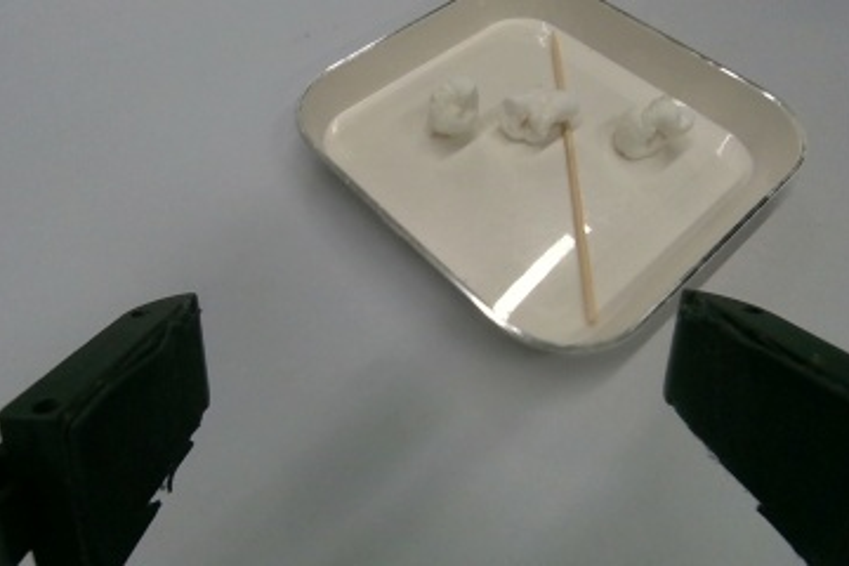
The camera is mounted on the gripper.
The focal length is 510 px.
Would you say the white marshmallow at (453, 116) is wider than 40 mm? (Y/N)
N

